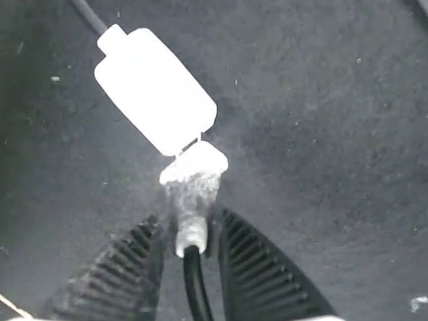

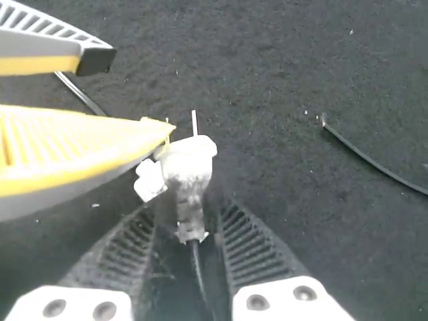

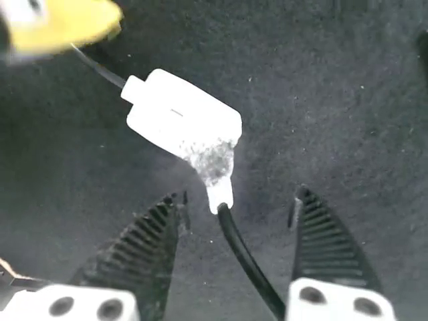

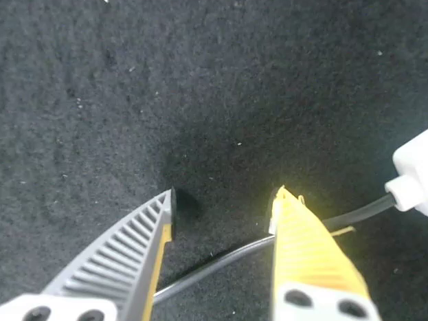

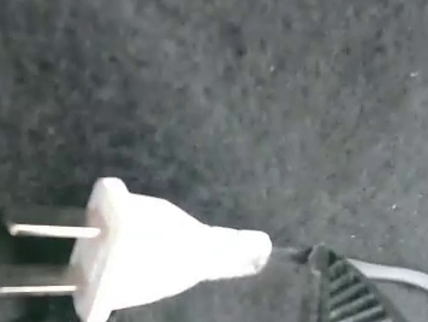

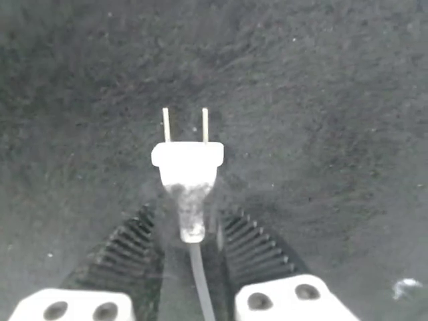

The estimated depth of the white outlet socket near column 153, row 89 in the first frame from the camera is 158 millimeters.
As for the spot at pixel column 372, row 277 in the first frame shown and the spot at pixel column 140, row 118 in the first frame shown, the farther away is the spot at pixel column 372, row 277 in the first frame shown.
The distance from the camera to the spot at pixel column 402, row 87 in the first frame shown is 163 millimeters.
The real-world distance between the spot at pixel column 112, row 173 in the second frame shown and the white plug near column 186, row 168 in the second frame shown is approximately 27 millimeters.
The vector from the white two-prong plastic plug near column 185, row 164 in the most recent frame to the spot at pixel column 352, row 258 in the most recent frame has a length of 94 millimeters.
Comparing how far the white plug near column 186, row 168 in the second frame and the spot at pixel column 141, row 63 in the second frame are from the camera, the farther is the spot at pixel column 141, row 63 in the second frame.
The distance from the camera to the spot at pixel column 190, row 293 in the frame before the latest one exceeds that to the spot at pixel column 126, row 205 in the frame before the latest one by 26 millimeters.
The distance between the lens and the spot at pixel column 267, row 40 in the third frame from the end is 114 millimeters.
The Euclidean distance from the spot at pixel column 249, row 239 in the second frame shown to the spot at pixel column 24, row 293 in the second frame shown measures 141 millimeters.
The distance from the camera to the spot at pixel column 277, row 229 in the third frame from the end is 100 millimeters.
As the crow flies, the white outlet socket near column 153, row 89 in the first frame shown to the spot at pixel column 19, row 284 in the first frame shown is 162 millimeters.
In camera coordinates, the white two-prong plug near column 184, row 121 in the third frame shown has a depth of 137 millimeters.
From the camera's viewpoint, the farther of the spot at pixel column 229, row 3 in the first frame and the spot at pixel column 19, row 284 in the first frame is the spot at pixel column 19, row 284 in the first frame.
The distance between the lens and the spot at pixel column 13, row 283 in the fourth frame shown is 129 millimeters.
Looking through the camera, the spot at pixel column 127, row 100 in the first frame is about 161 millimeters away.
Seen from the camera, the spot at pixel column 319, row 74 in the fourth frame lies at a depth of 118 millimeters.
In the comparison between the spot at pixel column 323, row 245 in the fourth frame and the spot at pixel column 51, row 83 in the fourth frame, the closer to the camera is the spot at pixel column 323, row 245 in the fourth frame.
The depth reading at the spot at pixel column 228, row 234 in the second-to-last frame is 118 millimeters.
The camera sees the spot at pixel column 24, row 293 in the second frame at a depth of 166 millimeters.
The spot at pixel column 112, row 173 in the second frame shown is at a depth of 93 millimeters.
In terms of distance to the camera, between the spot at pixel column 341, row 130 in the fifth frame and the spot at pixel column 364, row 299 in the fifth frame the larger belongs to the spot at pixel column 341, row 130 in the fifth frame.
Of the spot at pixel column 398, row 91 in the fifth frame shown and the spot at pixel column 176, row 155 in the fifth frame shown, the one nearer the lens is the spot at pixel column 176, row 155 in the fifth frame shown.
